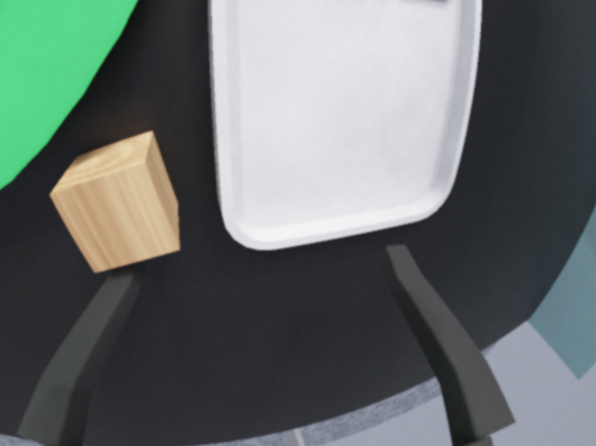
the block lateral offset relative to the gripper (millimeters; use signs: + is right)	-45
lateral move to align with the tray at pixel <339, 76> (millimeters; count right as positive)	+32
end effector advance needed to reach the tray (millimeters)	45
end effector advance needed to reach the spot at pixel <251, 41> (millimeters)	39
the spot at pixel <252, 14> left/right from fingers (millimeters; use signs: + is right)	-4
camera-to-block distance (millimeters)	90
